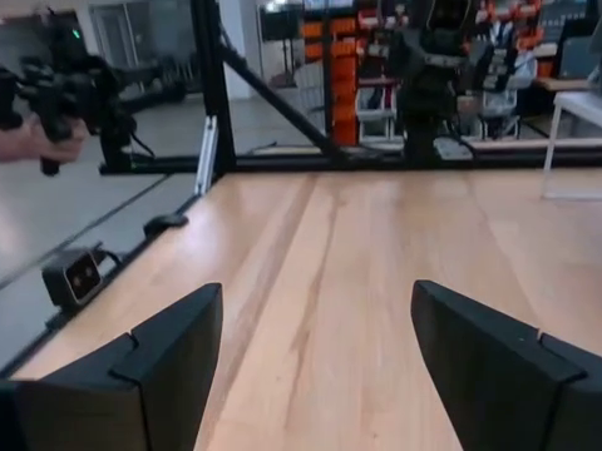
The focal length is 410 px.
<question>Estimate the camera's range to the spot at (444, 154). Answer in metres. Reply in plain English.</question>
<answer>0.718 metres from the camera.</answer>
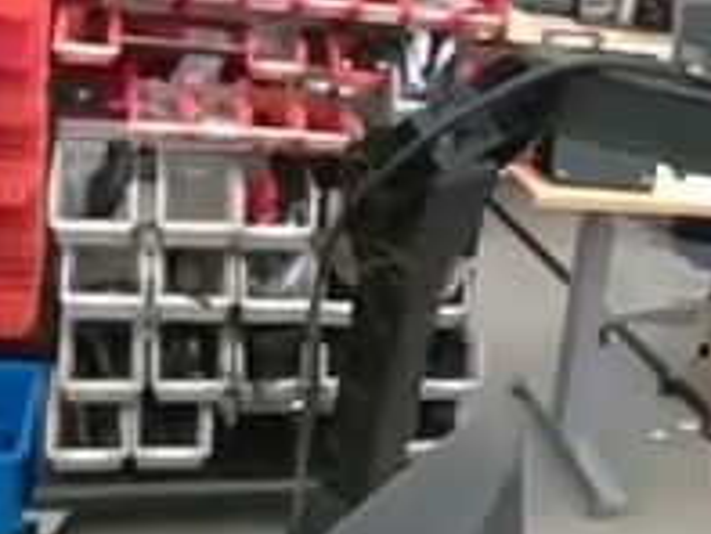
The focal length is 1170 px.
<question>Estimate the camera's range to the spot at (200, 77). Answer in metres. Reply in plain English.</question>
<answer>2.333 metres from the camera.</answer>
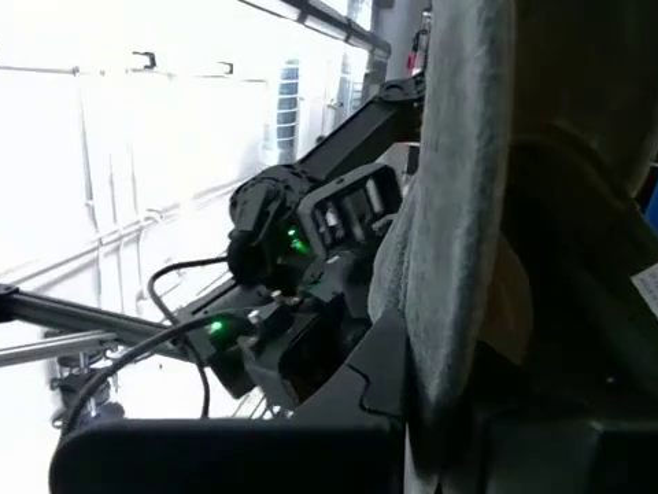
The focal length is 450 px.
<question>Estimate the camera's range to the spot at (391, 376). Answer in metres. Reply in plain English.</question>
<answer>0.068 metres from the camera.</answer>
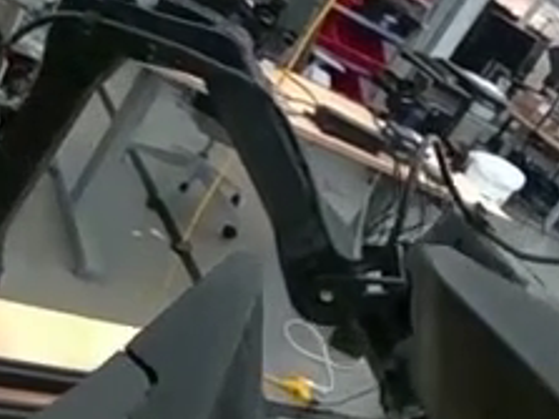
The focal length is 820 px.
<question>Estimate the camera's range to the spot at (41, 277). Answer in metres. Reply in plain English.</question>
<answer>2.512 metres from the camera.</answer>
